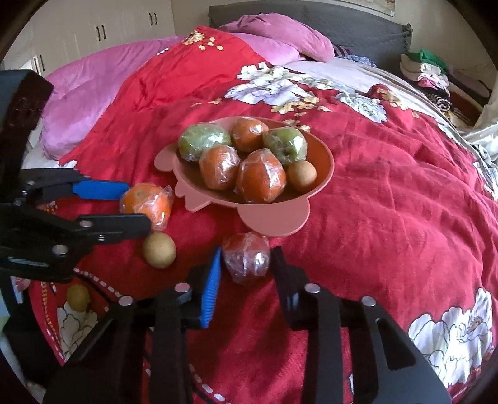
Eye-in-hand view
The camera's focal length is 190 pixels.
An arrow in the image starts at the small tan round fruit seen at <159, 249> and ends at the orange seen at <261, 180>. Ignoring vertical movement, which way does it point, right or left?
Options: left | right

right

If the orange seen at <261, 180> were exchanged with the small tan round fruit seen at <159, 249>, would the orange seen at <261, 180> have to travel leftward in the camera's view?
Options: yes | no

yes

